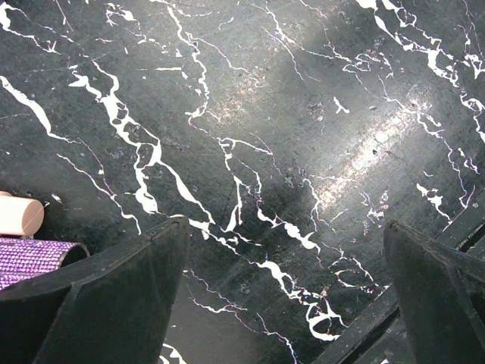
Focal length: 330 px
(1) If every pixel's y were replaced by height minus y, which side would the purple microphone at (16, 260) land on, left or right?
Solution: Left
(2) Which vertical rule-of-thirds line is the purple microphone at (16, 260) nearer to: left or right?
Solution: Left
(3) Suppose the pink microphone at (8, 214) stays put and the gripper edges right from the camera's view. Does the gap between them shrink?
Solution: No
